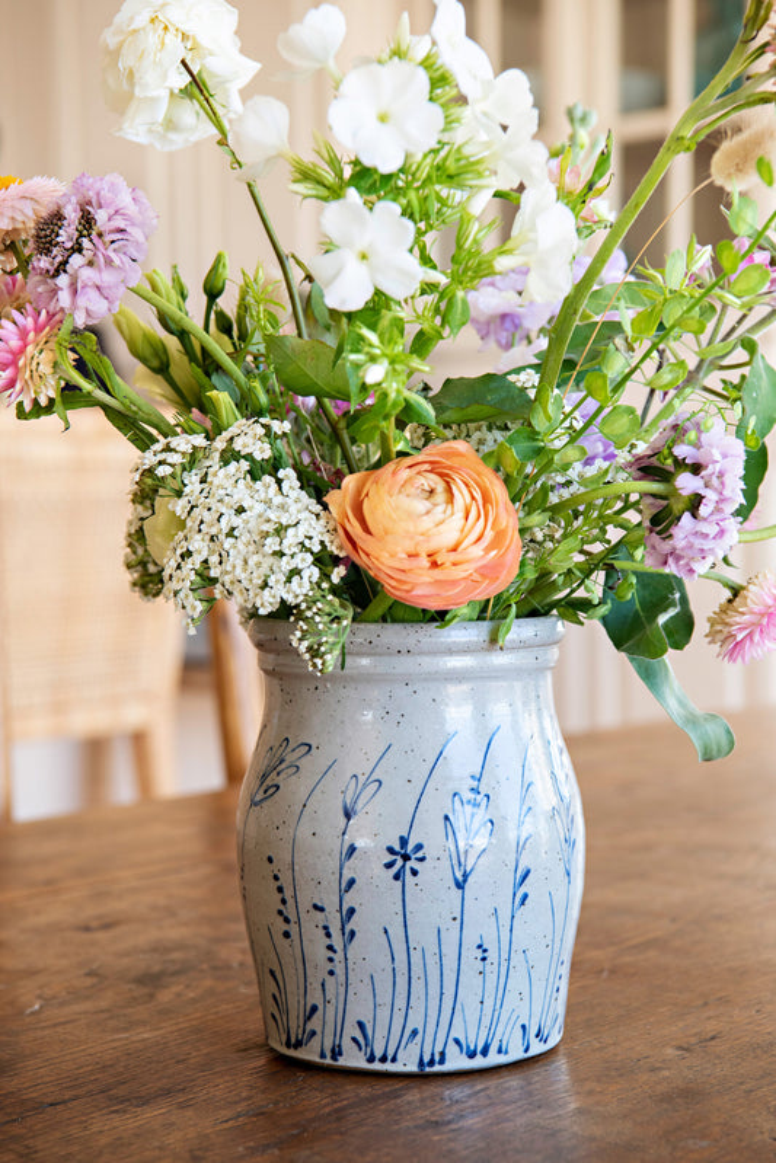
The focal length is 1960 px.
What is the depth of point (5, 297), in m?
0.79
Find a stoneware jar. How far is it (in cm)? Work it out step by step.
Pixel: (412, 849)
Edge pixels: (408, 1072), (417, 626)
Apparent size = √((417 - 408)² + (1072 - 626)²) = 446 px
Physical size ≈ 18.1 cm
Depth = focal length · physical size / apparent size = 1960 · 18.1 / 446 = 79.5 cm
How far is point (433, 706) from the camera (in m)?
0.80
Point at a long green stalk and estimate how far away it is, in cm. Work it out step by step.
Pixel: (635, 208)
Edge pixels: (542, 380), (740, 42)
Apparent size = √((740 - 542)² + (380 - 42)²) = 392 px
Physical size ≈ 14.6 cm
Depth = focal length · physical size / apparent size = 1960 · 14.6 / 392 = 73.0 cm
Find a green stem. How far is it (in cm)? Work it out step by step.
Pixel: (277, 252)
Edge pixels: (184, 60), (355, 470)
Apparent size = √((355 - 184)² + (470 - 60)²) = 444 px
Physical size ≈ 17.0 cm
Depth = focal length · physical size / apparent size = 1960 · 17.0 / 444 = 75.0 cm
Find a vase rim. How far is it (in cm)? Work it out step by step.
Pixel: (425, 635)
Edge pixels: (248, 632), (562, 635)
Apparent size = √((562 - 248)² + (635 - 632)²) = 314 px
Physical size ≈ 12.6 cm
Depth = focal length · physical size / apparent size = 1960 · 12.6 / 314 = 78.6 cm
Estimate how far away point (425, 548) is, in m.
0.73
